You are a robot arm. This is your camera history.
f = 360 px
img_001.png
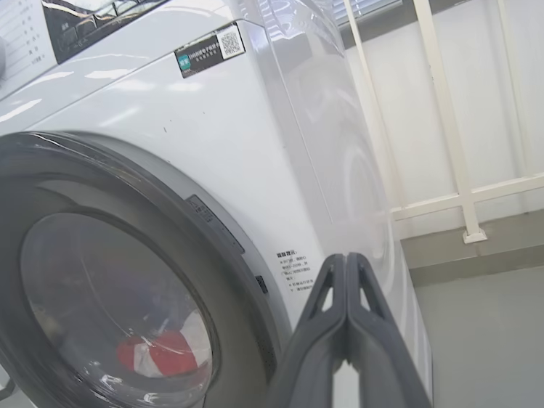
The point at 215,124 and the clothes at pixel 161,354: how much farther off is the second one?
0.24 m.
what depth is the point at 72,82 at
0.39 m.
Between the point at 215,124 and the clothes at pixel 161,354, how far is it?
0.40 m.
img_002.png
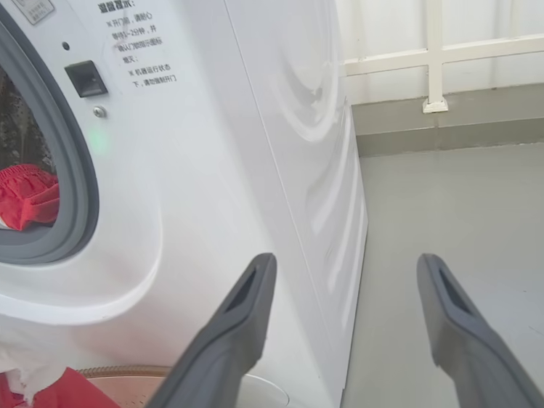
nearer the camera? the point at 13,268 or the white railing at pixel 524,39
The point at 13,268.
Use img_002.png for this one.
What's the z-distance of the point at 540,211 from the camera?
0.62 m.
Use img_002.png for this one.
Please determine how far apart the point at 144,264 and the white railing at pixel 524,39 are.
0.95 m.
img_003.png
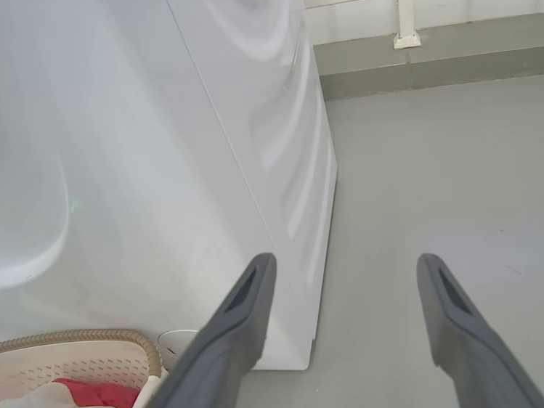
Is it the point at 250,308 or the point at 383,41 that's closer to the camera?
The point at 250,308.
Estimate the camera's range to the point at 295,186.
0.41 m.
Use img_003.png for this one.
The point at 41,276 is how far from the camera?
0.35 m.
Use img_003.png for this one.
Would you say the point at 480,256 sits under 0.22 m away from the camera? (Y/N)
N.
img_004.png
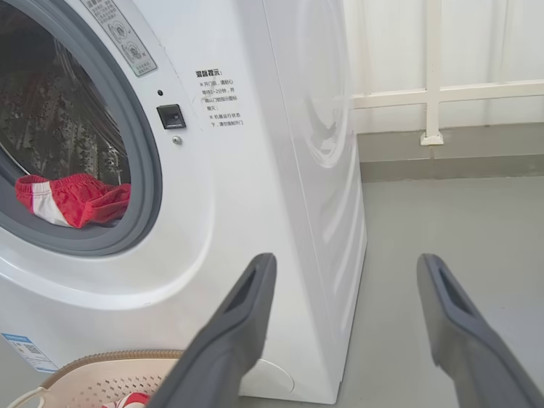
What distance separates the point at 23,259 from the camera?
0.54 m.
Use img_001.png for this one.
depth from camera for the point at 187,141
0.35 m.
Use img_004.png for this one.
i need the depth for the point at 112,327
0.54 m.
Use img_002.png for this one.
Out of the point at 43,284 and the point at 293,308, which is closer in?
The point at 293,308.
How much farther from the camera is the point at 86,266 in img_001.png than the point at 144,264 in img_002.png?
0.18 m.
